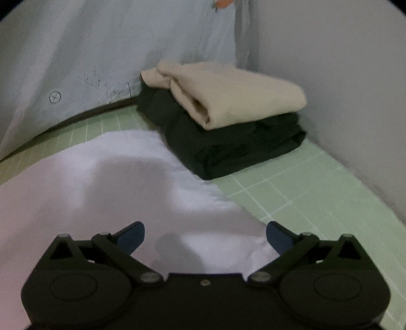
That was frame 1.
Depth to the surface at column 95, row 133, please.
Along the camera's viewing axis, the surface at column 95, row 133 is 333 mm out.
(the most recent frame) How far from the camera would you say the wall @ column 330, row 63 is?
Measured from the camera, the wall @ column 330, row 63 is 224 mm away.
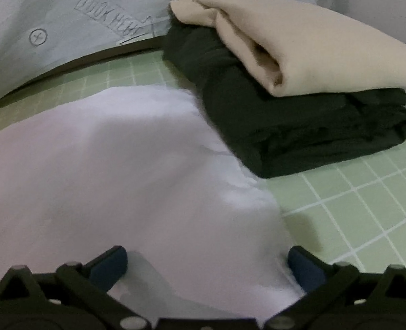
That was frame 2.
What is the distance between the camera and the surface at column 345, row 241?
The surface at column 345, row 241 is at a depth of 146 mm.
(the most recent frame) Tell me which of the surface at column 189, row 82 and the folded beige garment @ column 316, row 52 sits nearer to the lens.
Out of the surface at column 189, row 82 and the folded beige garment @ column 316, row 52, closest to the camera is the folded beige garment @ column 316, row 52.
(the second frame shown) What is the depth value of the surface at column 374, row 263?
Judging by eye, the surface at column 374, row 263 is 132 mm from the camera.
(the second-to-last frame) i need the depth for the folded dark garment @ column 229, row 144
In camera coordinates, the folded dark garment @ column 229, row 144 has a depth of 228 mm.
